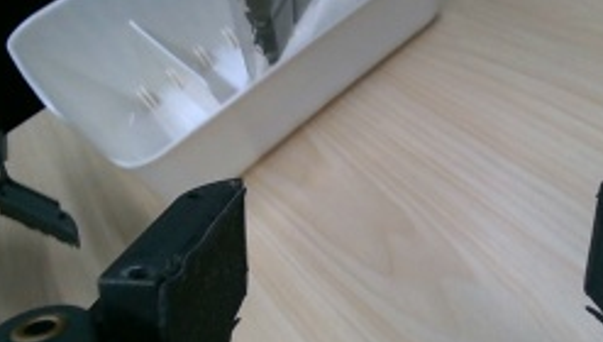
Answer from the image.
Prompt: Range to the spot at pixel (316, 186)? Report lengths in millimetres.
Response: 290 millimetres

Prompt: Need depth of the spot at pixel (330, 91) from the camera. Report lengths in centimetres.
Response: 31.5 centimetres

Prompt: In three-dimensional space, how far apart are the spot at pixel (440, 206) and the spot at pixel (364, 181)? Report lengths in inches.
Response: 1.8 inches

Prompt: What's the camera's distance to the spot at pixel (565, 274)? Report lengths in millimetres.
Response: 202 millimetres

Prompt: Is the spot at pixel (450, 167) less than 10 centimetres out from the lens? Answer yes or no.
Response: No

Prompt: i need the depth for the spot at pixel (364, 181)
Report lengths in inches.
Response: 11.0 inches

